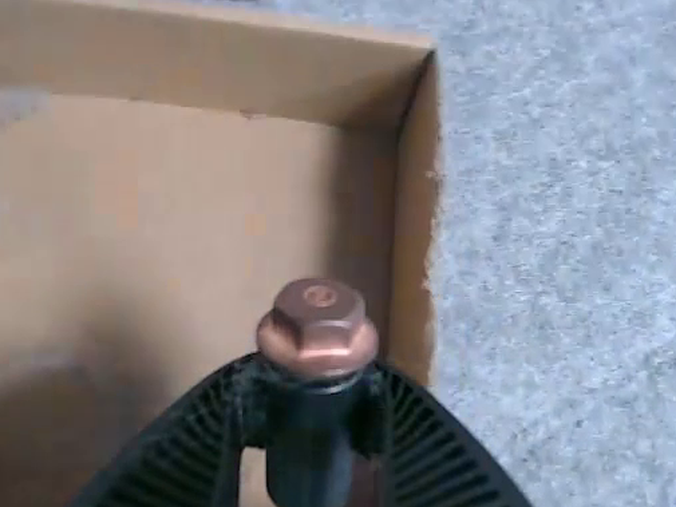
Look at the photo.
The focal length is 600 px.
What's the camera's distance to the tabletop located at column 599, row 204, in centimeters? 22.5 cm
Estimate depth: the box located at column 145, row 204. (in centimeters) 21.3 cm
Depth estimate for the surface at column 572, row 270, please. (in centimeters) 21.6 cm
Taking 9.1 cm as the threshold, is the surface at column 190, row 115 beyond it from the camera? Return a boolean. true
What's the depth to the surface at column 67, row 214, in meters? 0.209 m
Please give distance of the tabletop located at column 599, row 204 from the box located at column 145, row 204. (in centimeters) 16.5 cm
